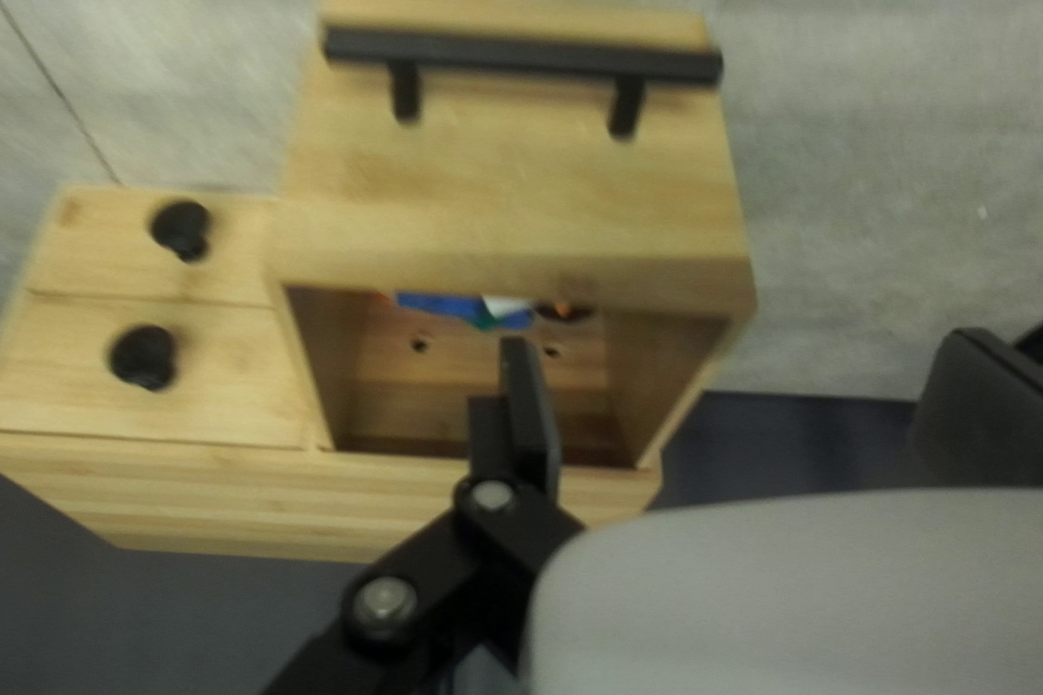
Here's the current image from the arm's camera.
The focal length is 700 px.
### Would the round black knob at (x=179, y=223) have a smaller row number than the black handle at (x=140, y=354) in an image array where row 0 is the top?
Yes

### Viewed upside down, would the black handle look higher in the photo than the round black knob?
Yes

